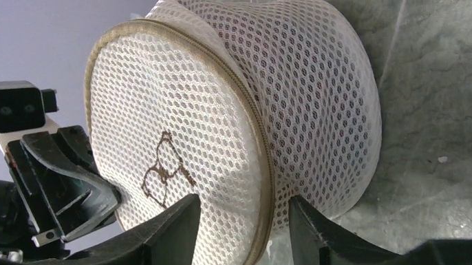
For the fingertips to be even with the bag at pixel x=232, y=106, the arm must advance 1.6 centimeters.
